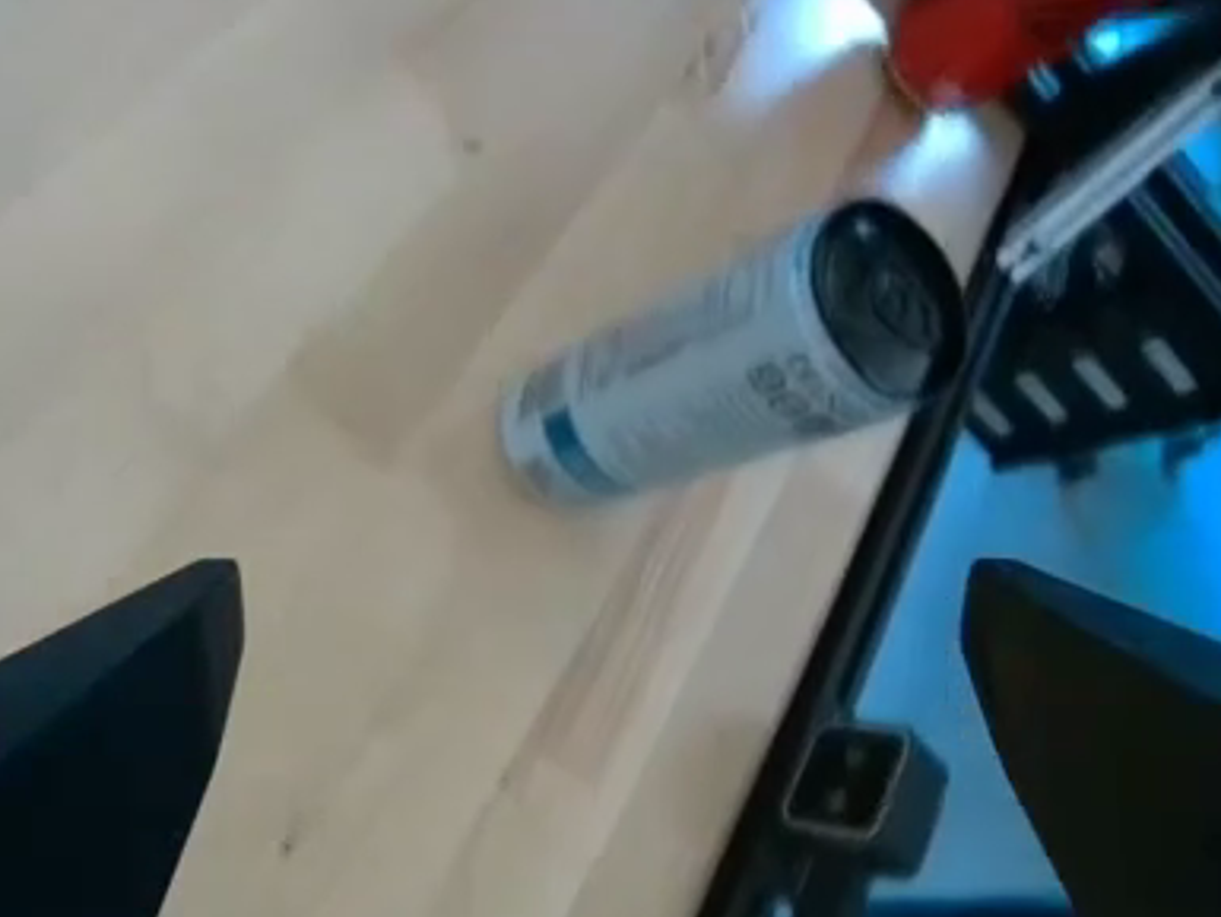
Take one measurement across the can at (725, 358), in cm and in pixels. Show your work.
True size ≈ 4.9 cm
Endpoints: (690, 287), (771, 449)
Size in pixels = √((771 - 690)² + (449 - 287)²) = 181 px
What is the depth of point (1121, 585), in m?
1.935
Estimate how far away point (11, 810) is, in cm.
6.7
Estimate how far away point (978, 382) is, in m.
0.520
